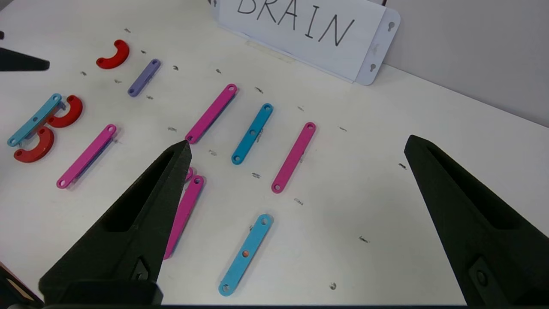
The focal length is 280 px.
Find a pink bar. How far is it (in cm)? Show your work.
Location: (307, 132)
Opposite edges: (274, 192), (312, 122)
Size in the image = √((312 − 274)² + (192 − 122)²) = 80 px
True size ≈ 13.0 cm
Distance = focal length × true size / size in the image = 280 × 13.0 / 80 = 45.5 cm
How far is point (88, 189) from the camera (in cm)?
44.8
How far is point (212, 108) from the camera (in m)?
0.47
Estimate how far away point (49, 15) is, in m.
0.61
